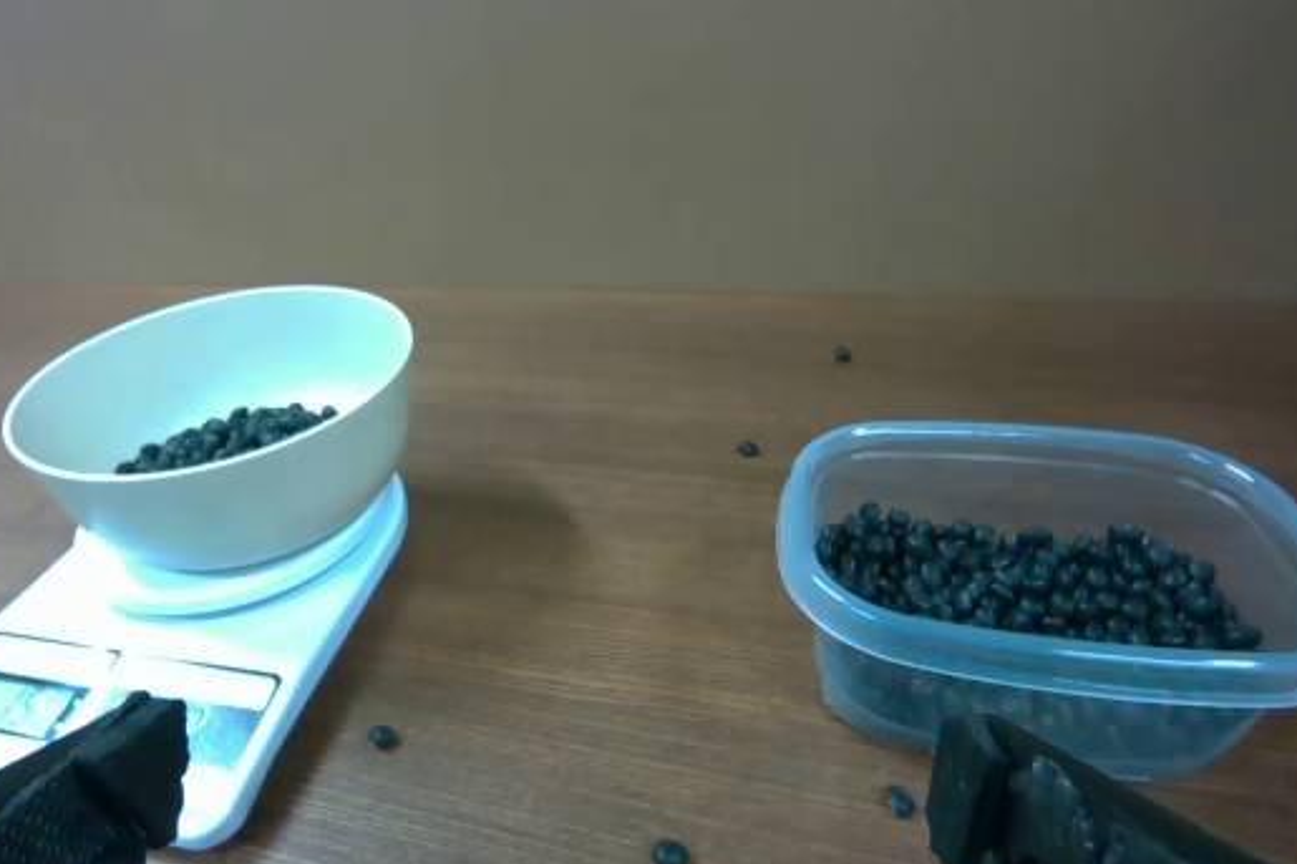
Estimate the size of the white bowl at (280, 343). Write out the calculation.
True size ~ 13.5 cm
Opposite edges: (43, 483), (406, 380)
Size in pixels = sqrt((406 - 43)**2 + (483 - 380)**2) = 377 px
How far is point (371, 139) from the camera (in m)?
0.61
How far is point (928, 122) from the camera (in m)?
0.51
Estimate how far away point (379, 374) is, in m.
0.40
